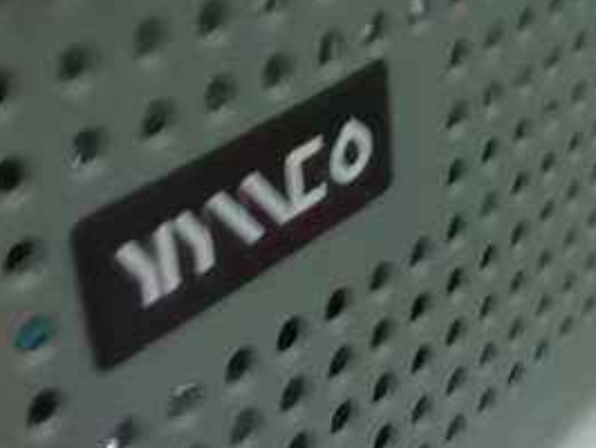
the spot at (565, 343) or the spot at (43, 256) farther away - the spot at (565, 343)
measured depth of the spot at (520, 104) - 23.3 centimetres
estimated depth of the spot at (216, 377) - 19.1 centimetres
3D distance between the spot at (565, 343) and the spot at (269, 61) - 12.2 centimetres
